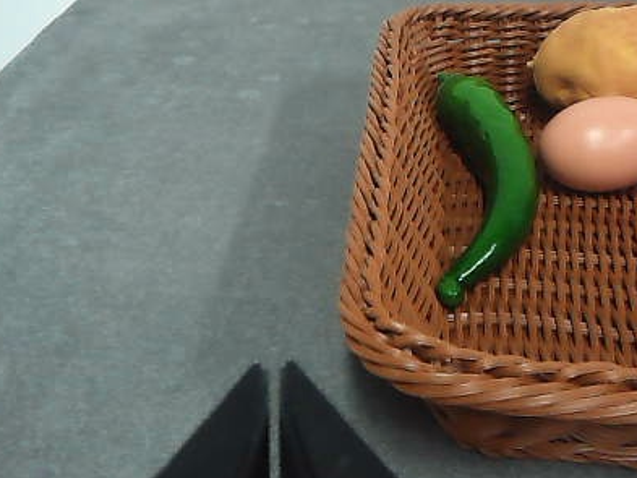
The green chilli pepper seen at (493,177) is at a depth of 13 in.
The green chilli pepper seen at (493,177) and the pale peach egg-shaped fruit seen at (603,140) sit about 2 in from each other.
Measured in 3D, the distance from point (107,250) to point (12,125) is 6 in.
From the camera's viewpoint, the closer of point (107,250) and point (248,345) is point (248,345).
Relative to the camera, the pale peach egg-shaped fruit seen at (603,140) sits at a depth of 13 in.
